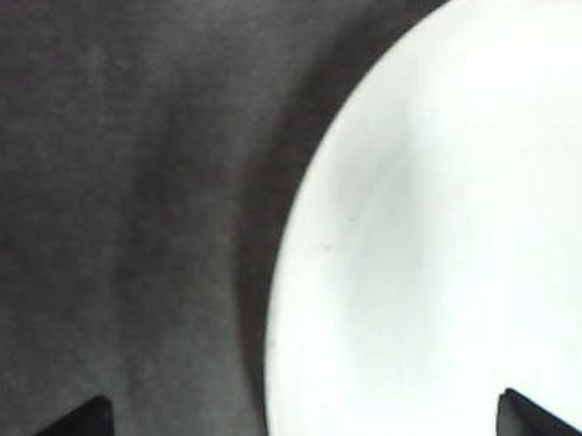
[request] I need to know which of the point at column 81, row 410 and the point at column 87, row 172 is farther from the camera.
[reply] the point at column 87, row 172
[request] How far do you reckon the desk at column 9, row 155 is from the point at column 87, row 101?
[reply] ~2.2 centimeters
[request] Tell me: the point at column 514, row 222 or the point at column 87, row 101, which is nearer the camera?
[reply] the point at column 87, row 101
